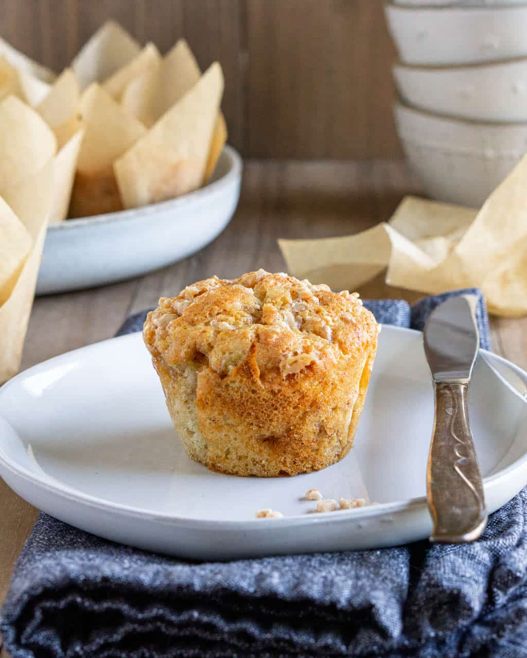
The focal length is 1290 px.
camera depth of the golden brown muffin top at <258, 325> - 423 millimetres.
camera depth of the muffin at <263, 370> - 417 millimetres.
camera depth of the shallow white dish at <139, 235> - 624 millimetres.
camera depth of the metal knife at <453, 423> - 421 millimetres.
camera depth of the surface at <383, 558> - 373 millimetres.
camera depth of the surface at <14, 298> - 520 millimetres.
